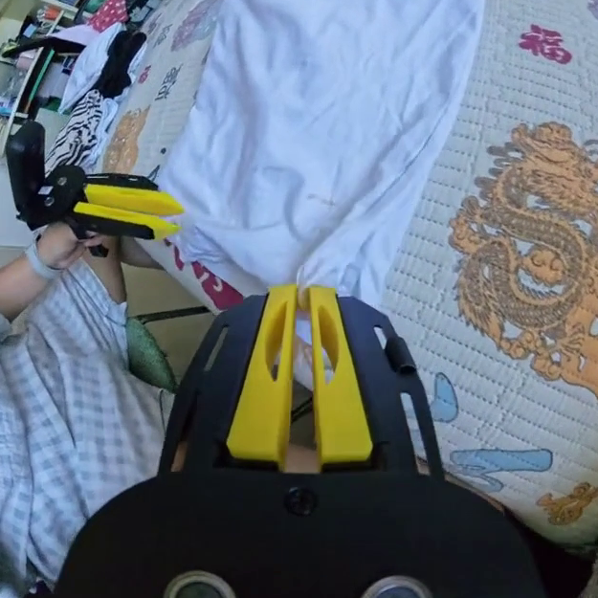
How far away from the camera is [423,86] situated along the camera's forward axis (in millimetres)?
147

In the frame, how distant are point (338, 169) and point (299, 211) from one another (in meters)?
0.043

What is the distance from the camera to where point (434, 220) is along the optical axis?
15.8 centimetres

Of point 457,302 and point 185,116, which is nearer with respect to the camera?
point 457,302

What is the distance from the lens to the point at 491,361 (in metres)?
0.140

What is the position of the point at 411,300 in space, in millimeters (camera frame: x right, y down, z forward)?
(74, 1, 168)

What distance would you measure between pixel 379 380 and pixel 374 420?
0.013 m

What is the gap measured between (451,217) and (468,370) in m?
0.098

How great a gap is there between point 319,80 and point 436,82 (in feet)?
0.309

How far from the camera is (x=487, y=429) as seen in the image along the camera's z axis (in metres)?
0.139

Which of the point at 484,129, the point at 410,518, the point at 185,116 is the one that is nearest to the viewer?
the point at 410,518

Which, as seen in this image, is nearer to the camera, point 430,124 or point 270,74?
point 430,124

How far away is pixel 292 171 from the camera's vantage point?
0.193 meters

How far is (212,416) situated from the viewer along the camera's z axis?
0.066 metres

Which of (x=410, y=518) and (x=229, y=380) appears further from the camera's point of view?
(x=229, y=380)

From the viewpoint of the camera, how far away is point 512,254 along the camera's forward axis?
13.2cm

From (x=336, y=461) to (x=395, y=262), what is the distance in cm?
14.4

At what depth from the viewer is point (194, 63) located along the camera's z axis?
299 mm

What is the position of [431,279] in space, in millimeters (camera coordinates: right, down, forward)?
(85, -12, 161)

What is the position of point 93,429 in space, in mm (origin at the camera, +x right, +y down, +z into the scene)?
(-212, 134, 210)

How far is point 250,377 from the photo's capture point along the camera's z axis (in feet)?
0.252

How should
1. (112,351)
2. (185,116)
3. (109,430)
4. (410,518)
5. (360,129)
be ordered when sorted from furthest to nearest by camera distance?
(112,351), (185,116), (109,430), (360,129), (410,518)

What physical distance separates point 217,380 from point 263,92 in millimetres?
233
